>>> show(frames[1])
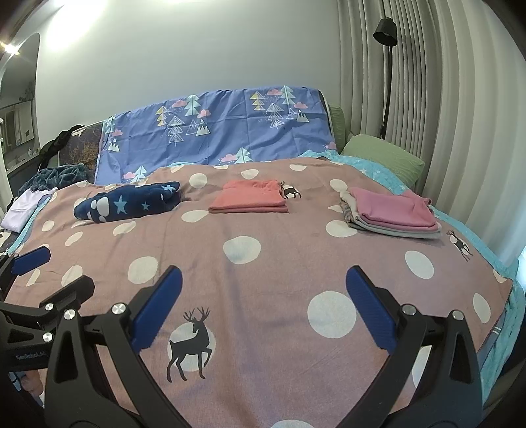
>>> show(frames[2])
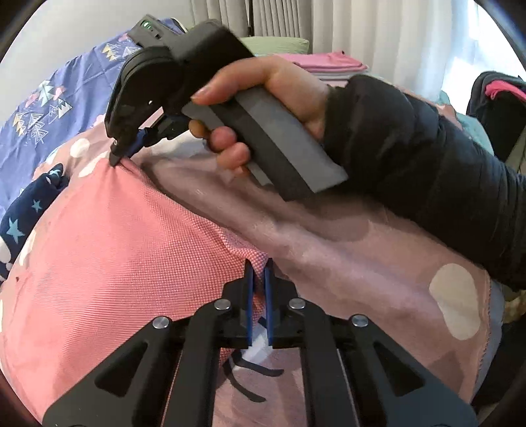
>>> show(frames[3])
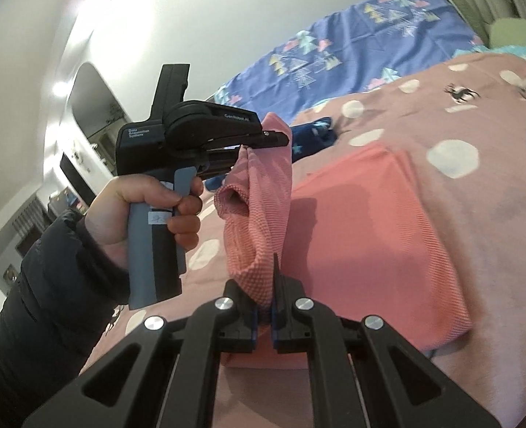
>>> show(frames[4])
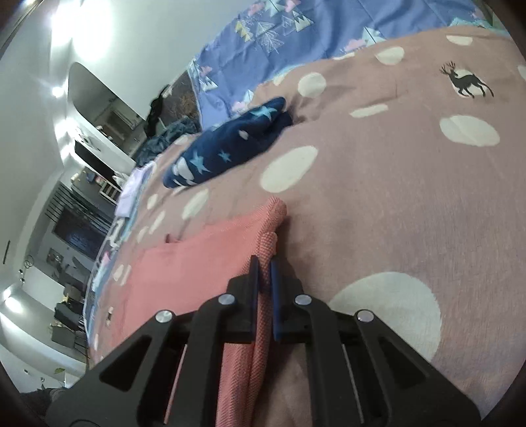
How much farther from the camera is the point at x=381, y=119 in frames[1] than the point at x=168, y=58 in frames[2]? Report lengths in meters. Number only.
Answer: 0.970
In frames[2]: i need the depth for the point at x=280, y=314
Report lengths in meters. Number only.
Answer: 0.075
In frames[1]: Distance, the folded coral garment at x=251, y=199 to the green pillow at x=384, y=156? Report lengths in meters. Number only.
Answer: 0.753
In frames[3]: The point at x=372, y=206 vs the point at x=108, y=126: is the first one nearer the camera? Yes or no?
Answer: Yes.
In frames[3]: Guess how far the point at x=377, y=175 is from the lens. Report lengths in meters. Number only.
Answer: 0.241
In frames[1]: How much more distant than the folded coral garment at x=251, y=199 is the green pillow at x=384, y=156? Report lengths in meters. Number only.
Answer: 0.336
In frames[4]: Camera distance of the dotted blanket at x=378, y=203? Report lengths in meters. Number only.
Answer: 0.115
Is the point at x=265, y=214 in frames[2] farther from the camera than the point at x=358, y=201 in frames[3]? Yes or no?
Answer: No.
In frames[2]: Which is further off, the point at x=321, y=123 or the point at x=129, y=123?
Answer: point at x=129, y=123
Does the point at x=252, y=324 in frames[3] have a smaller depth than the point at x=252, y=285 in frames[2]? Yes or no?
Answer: Yes.
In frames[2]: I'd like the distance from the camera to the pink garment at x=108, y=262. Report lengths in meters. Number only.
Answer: 0.123
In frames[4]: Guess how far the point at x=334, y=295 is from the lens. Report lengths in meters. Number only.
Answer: 0.100
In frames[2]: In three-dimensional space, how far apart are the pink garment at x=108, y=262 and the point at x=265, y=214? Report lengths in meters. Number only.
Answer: 0.130
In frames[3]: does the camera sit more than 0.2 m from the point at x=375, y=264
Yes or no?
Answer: No.
